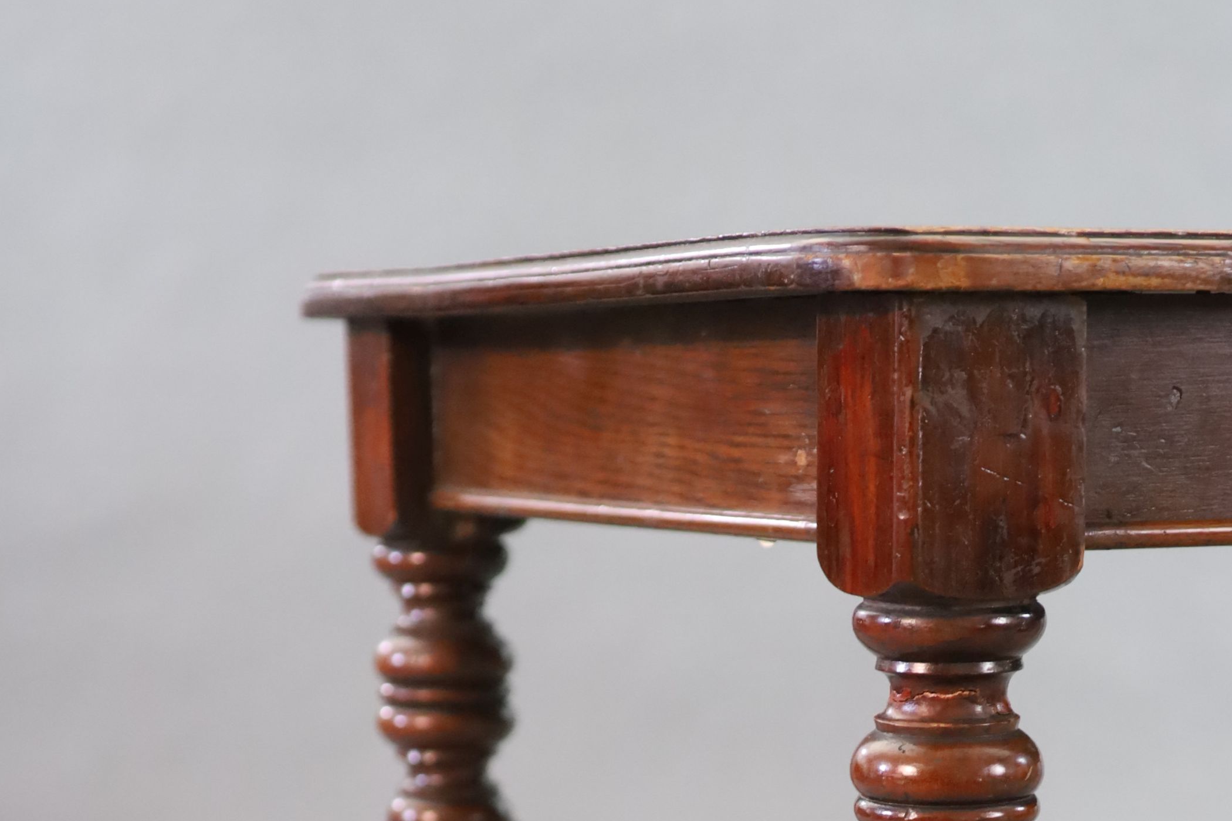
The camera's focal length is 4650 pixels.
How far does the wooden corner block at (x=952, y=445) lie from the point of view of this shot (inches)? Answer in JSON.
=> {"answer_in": 64}
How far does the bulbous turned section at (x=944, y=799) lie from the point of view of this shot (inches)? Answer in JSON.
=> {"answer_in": 66}
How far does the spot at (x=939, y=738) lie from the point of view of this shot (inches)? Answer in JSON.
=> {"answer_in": 66}
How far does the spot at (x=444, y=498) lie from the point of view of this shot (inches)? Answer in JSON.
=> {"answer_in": 83}
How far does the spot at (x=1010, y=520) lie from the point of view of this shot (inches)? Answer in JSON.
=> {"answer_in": 65}
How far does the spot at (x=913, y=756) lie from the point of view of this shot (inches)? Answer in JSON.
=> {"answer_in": 66}
